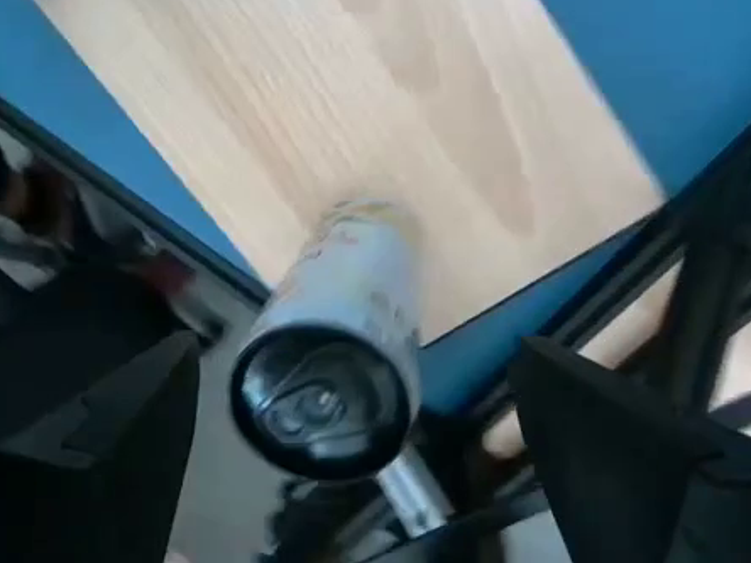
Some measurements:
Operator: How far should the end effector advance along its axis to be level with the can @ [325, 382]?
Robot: 35mm forward.
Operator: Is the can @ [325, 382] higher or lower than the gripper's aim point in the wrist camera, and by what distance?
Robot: Looks like 29mm down.
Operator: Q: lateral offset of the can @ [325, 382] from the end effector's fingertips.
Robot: That's 7mm to the left.
